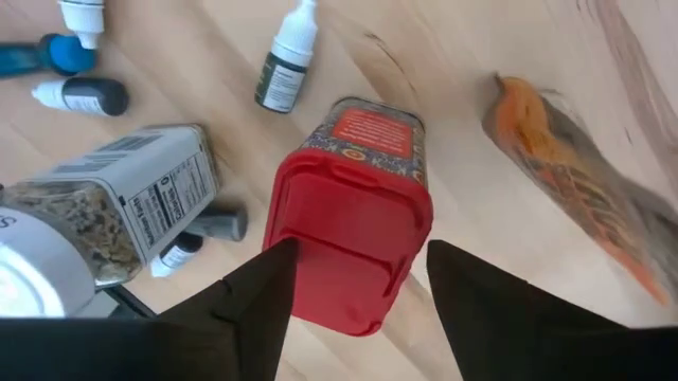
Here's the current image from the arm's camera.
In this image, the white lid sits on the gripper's left.
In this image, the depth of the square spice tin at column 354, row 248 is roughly 11 cm.
